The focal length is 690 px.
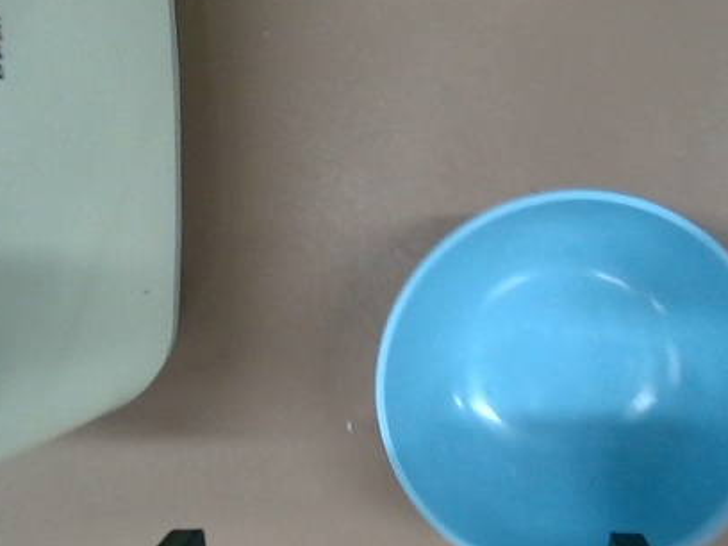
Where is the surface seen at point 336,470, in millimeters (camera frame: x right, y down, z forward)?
(-11, 82, 287)

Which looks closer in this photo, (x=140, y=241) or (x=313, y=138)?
(x=140, y=241)

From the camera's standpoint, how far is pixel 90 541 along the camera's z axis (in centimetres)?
30.6

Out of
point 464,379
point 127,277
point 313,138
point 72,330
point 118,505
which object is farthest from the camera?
point 118,505

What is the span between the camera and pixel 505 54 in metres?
0.270

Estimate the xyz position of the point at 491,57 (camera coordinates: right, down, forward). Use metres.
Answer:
(0.050, -0.084, 0.270)

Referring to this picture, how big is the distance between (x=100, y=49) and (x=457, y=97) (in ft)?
0.417

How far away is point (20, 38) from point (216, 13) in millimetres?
118

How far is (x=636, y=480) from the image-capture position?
238mm

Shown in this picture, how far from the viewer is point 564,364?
25.1 centimetres

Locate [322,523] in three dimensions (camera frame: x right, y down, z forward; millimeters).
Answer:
(-17, 105, 289)

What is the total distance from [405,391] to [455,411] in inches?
1.03

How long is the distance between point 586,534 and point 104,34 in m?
0.223

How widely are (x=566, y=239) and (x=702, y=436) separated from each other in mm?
85

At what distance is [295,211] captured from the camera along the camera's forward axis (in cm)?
28.5

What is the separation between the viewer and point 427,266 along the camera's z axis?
0.235 m

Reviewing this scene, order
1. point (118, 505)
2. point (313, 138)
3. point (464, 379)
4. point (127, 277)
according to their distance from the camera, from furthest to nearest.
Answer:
point (118, 505) → point (313, 138) → point (464, 379) → point (127, 277)

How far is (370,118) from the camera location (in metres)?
0.279

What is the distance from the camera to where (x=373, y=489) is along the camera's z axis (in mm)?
285

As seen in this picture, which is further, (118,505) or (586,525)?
(118,505)

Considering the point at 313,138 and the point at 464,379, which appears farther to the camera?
the point at 313,138

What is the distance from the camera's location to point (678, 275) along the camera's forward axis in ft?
0.764

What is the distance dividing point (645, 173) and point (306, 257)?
0.139 metres
